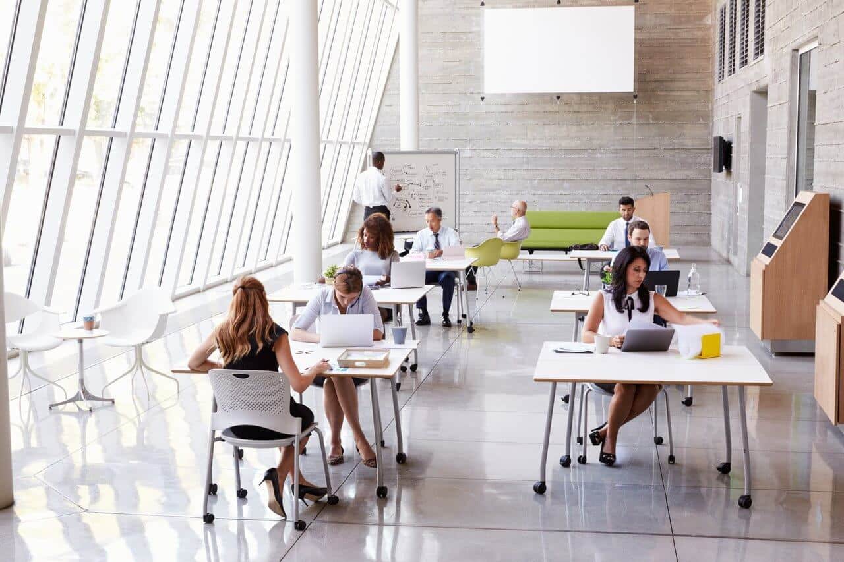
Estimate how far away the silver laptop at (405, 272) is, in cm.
780.5
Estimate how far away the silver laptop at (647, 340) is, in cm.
502.7
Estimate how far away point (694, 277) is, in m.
7.41
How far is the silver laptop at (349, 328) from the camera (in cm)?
524.2
